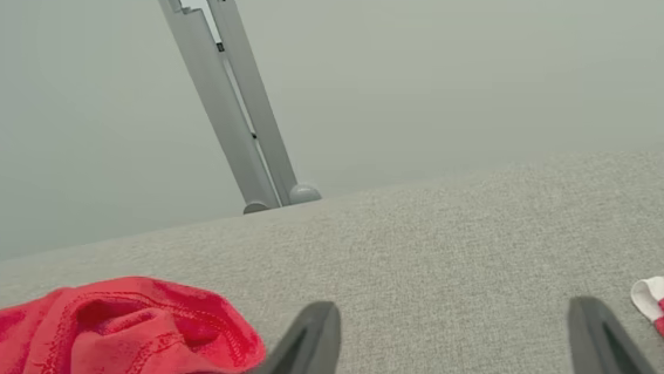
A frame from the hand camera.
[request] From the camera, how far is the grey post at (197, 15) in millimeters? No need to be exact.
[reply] By my estimate, the grey post at (197, 15) is 690 mm from the camera.
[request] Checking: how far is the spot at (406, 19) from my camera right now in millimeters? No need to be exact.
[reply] The range from the camera to the spot at (406, 19) is 667 mm.
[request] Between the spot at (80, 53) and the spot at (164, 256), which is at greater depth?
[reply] As for the spot at (80, 53) and the spot at (164, 256), the farther away is the spot at (80, 53).
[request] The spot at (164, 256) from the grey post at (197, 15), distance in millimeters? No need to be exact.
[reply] distance from the spot at (164, 256) to the grey post at (197, 15) is roughly 368 mm
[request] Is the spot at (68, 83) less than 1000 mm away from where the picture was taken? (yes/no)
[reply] yes
